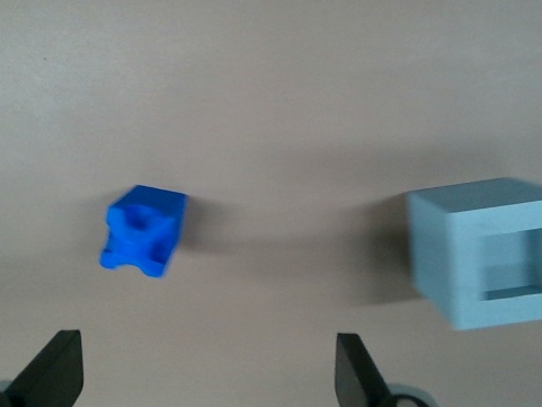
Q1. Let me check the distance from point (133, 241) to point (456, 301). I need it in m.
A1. About 0.23 metres.

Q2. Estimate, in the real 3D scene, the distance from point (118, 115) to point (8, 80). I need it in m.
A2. About 0.10 metres.

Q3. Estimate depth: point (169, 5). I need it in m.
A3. About 0.34 metres.

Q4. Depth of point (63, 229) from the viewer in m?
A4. About 0.37 metres.

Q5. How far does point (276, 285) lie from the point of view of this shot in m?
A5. About 0.40 metres.

